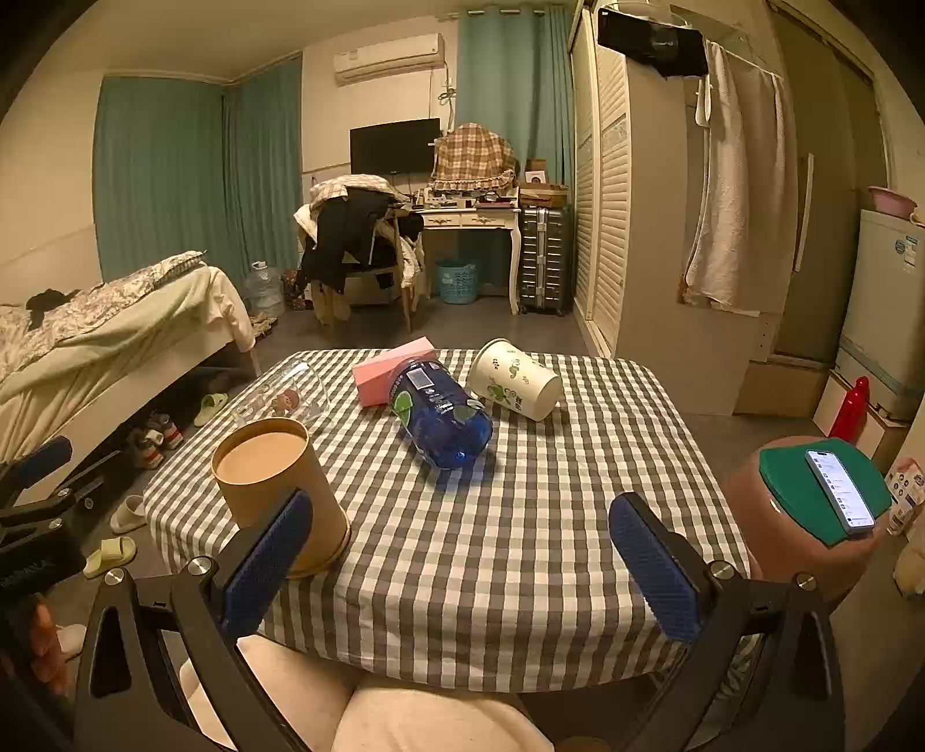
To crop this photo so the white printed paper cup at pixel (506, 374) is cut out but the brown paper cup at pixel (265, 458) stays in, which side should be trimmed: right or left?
Right
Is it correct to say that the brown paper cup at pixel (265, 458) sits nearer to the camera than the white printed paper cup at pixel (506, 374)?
Yes
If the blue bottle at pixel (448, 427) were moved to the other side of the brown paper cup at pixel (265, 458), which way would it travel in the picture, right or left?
Left
